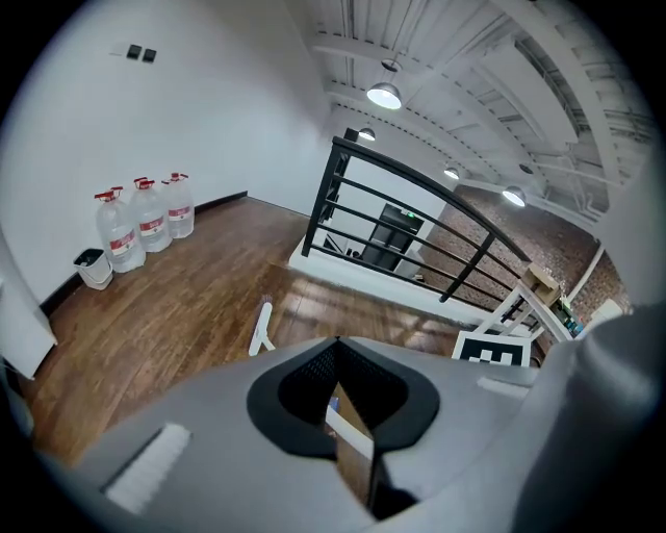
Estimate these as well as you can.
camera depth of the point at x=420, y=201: 5.21 metres
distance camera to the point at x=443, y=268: 4.87 metres
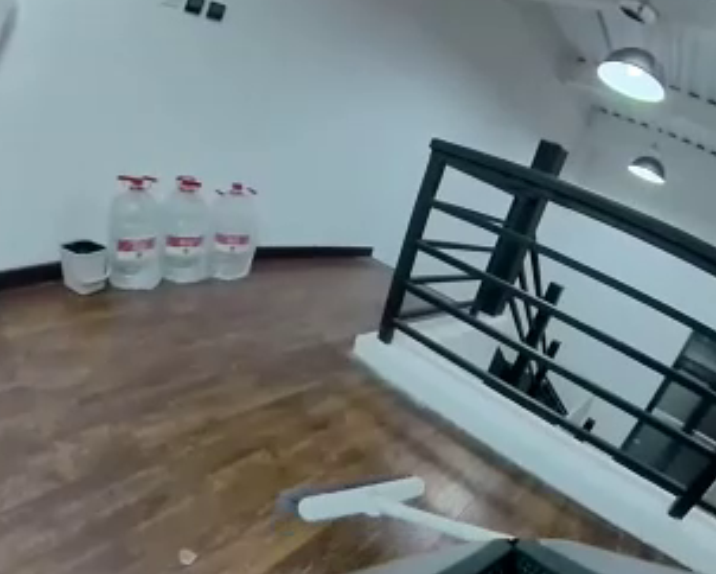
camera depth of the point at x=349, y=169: 2.77 metres
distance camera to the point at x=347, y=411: 1.26 metres
